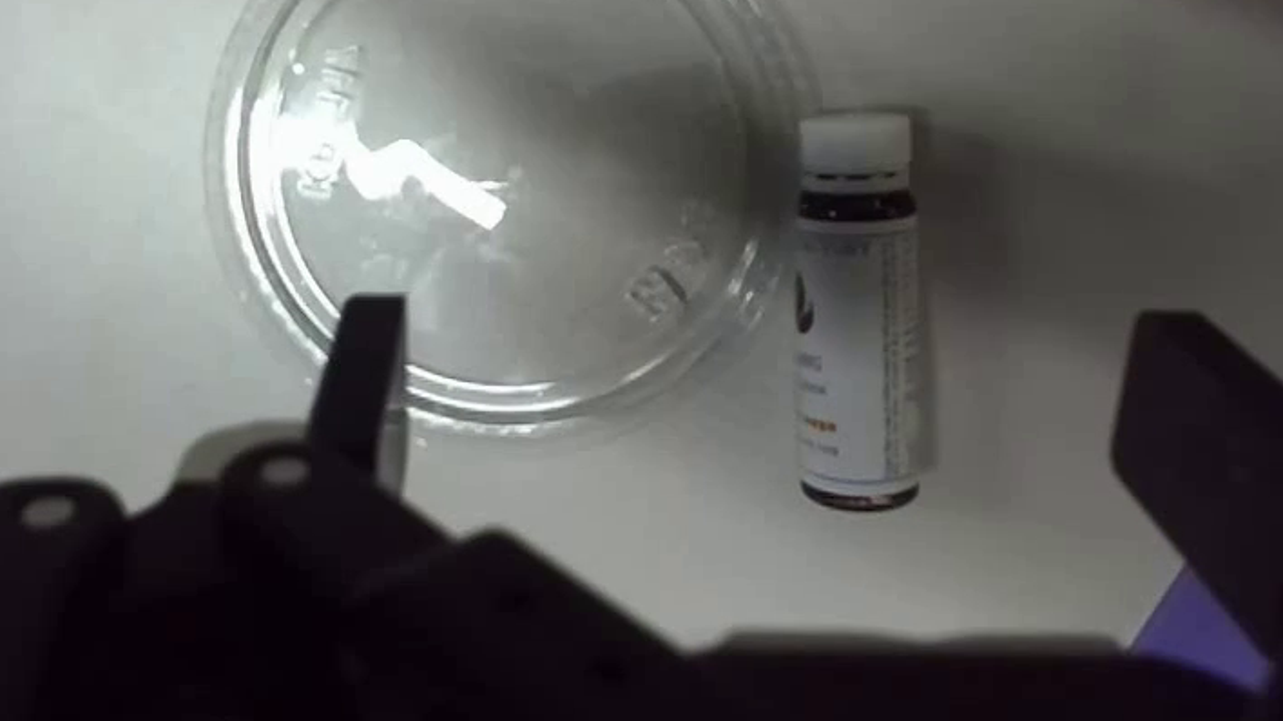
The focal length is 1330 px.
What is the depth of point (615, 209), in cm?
28.2
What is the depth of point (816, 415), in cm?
27.5
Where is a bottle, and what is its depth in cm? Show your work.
Position in the image: (856, 207)
Opposite edges: (860, 113), (860, 509)
Size in the image = 509 - 113 = 396 px
Physical size: about 8.1 cm
Depth = focal length * physical size / size in the image = 1330 * 8.1 / 396 = 27.2 cm
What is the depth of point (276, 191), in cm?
28.6
